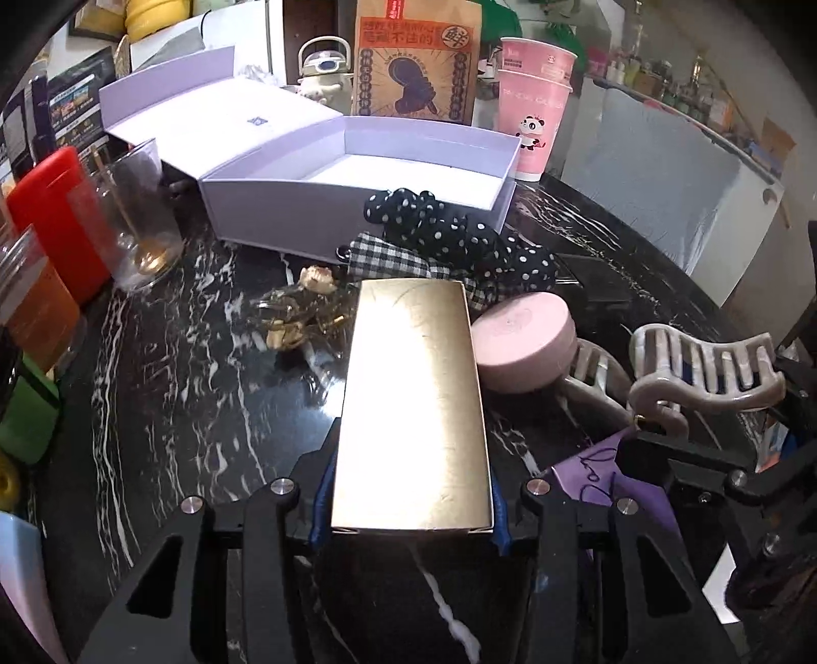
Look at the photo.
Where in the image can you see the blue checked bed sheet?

I can't spot any blue checked bed sheet.

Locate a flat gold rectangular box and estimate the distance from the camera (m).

(414, 399), 0.10 meters

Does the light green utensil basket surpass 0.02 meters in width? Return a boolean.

I can't see the light green utensil basket here.

